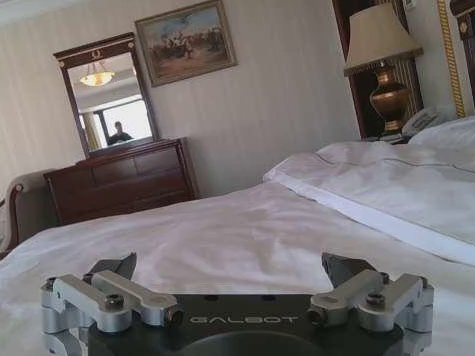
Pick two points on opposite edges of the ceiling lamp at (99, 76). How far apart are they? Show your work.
Physical span ~ 22.2 cm
Edges: (87, 69), (108, 82)
Span in the image = sqrt((108 - 87)**2 + (82 - 69)**2) = 25 px
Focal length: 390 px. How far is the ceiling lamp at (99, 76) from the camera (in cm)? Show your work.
Depth = focal length * physical span / span in the image = 390 * 22.2 / 25 = 346.3 cm
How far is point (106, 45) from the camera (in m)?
3.415
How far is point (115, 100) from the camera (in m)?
3.514
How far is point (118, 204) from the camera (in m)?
3.159
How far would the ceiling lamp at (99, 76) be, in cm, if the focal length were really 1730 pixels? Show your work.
Depth = focal length * physical span / span in the image = 1730 * 22.2 / 25 = 1536.2 cm
